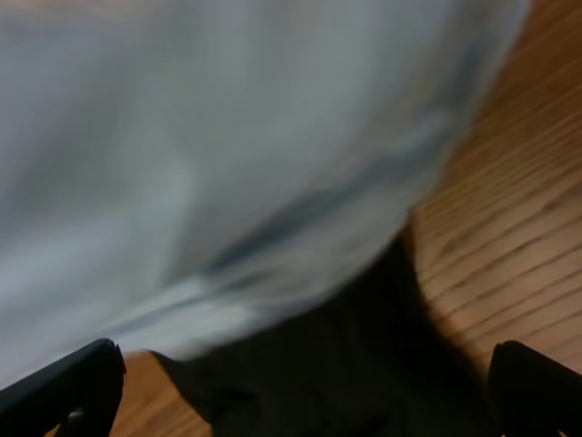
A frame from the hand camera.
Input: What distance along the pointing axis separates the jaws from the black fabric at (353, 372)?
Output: 91 millimetres
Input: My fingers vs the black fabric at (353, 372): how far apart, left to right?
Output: 26 millimetres right
